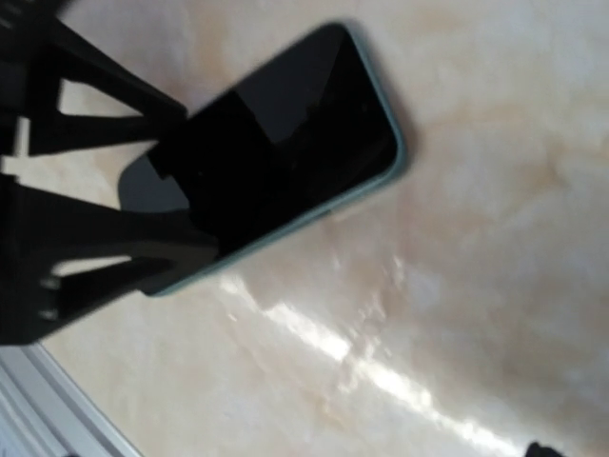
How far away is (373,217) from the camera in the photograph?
178mm

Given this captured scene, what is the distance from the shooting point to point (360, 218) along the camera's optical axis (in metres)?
0.180

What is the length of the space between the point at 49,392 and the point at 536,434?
28.2cm

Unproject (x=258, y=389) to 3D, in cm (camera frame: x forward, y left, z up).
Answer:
(20.1, 1.8, -6.9)

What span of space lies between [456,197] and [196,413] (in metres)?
0.153

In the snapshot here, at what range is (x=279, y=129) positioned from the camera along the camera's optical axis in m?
0.195

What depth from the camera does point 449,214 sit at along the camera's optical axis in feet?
0.534

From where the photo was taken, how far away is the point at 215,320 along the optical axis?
214 mm

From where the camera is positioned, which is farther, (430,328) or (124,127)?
(124,127)

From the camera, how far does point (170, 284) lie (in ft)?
0.719

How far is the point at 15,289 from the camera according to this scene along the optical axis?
0.431 ft

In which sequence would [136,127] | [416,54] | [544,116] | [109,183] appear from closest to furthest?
[544,116] < [416,54] < [136,127] < [109,183]

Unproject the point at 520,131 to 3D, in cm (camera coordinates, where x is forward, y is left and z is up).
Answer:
(15.2, -7.3, 3.2)

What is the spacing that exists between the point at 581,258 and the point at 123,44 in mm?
255

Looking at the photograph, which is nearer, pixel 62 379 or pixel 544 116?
pixel 544 116

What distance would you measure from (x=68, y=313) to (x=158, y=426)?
100mm

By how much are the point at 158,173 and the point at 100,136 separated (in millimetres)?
33

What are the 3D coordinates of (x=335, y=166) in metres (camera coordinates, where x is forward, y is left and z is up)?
(0.180, -0.013, 0.023)

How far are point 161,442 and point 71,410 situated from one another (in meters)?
0.081

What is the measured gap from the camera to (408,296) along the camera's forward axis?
16.9 cm

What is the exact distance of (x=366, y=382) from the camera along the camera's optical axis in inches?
6.90

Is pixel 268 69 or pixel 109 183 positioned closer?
pixel 268 69

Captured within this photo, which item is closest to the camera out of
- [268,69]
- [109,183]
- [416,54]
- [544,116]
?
[544,116]
